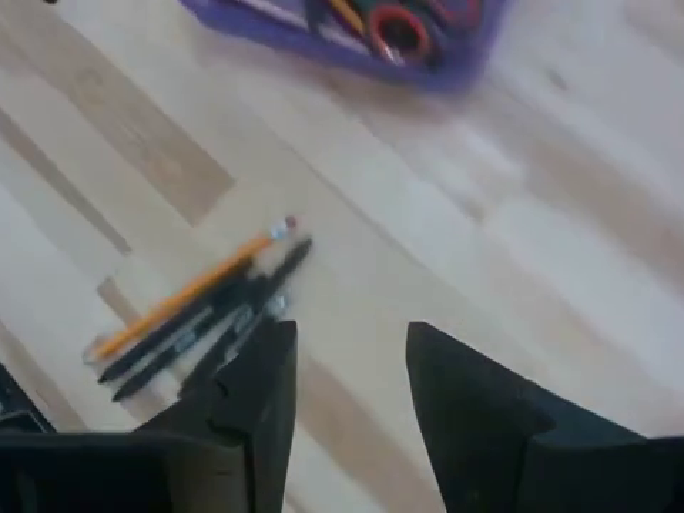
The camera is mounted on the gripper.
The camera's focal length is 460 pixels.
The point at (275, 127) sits 13 in from the camera.
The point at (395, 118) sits 12 in from the camera.
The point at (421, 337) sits 4 in from the camera.
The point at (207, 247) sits 13 in from the camera.
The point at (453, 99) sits 12 in from the camera.
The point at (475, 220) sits 12 in from the camera.
